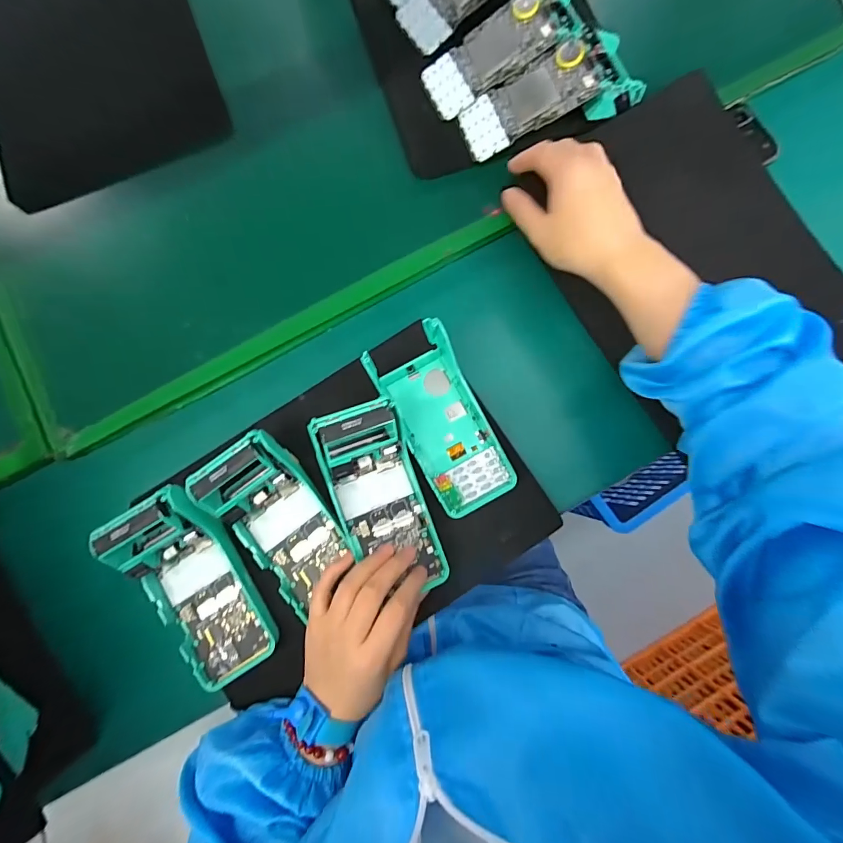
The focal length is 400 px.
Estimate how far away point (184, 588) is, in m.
0.33
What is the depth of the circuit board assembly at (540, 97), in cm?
39.9
